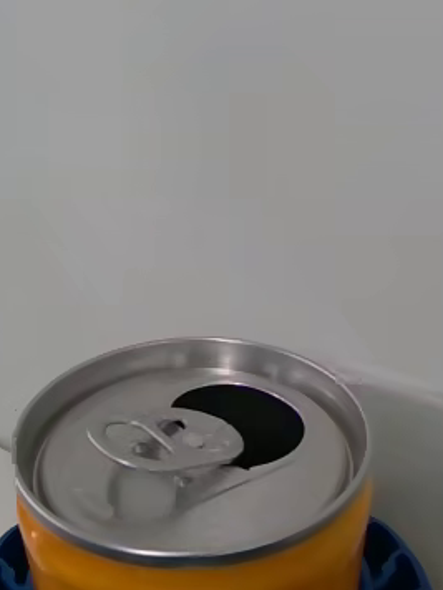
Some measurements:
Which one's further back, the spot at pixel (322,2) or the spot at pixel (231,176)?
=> spot at pixel (231,176)
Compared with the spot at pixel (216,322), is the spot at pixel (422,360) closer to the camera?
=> yes
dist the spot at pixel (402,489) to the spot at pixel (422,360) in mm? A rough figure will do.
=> 70
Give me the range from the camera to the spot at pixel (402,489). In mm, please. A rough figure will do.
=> 330
